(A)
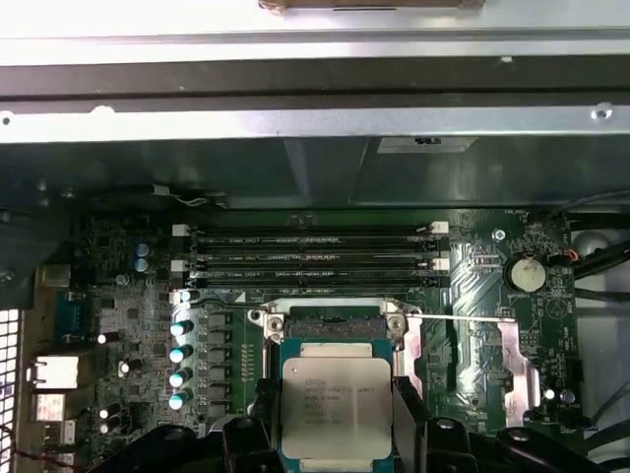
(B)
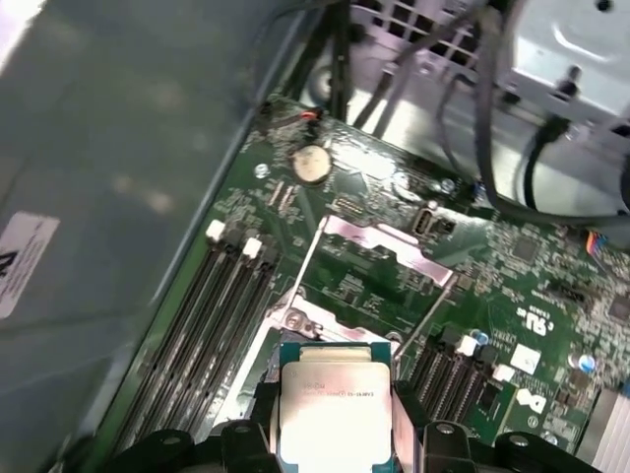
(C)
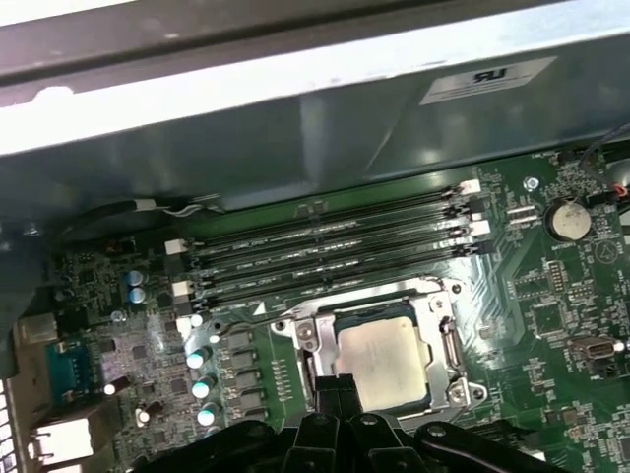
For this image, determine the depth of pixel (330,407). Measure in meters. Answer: 0.128 m
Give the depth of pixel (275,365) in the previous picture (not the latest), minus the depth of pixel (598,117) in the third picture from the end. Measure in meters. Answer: 0.113 m
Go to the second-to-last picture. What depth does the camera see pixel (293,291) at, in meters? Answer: 0.205 m
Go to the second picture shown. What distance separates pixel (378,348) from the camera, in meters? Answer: 0.161 m
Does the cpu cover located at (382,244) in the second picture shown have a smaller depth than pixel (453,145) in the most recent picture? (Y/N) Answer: N
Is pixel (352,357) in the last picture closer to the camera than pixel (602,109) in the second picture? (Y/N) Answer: N
